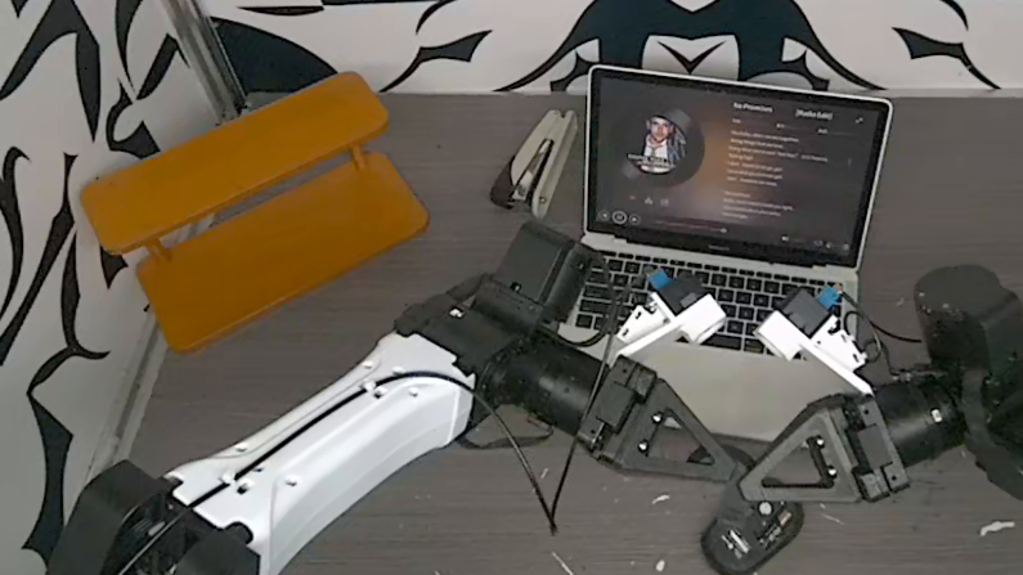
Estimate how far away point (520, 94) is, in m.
1.254
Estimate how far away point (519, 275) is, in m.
0.675
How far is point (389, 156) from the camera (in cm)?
113.6
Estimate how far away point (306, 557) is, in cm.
50.2
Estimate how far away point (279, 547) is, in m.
0.460
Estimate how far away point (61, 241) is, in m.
0.934
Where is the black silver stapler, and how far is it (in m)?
(535, 175), 1.103 m
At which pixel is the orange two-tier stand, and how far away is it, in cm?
(236, 214), 109.1 cm
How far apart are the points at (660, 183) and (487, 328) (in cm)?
41.7
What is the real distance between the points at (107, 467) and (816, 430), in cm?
42.1
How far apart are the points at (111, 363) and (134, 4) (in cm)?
38.6
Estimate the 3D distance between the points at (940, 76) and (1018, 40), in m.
0.101
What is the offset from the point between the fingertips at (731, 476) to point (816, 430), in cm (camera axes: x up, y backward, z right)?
3.5, 1.2, 5.6
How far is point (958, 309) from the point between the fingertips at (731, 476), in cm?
19.1
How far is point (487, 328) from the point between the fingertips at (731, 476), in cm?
19.8
